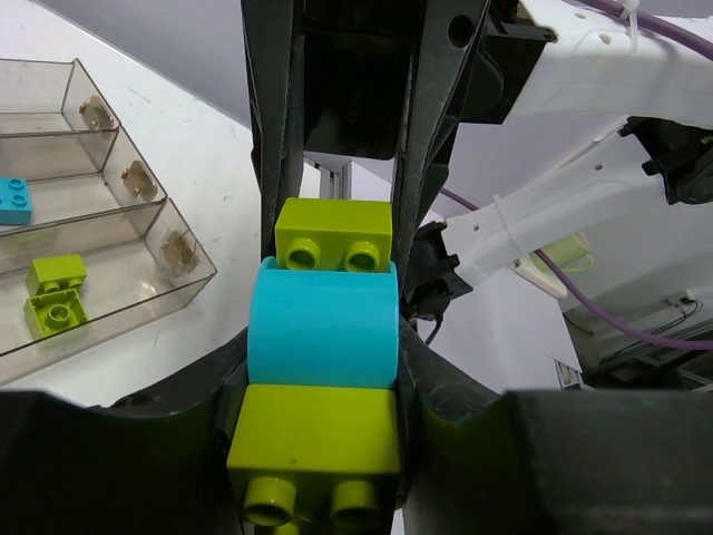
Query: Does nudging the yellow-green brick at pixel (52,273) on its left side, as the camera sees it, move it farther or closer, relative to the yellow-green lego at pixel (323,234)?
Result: closer
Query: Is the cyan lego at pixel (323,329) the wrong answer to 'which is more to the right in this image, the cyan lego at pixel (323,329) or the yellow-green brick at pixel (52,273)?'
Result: no
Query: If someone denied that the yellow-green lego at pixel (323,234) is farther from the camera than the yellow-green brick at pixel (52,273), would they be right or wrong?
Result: right
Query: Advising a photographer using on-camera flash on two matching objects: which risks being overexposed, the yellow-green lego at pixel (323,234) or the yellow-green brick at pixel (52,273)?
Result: the yellow-green lego
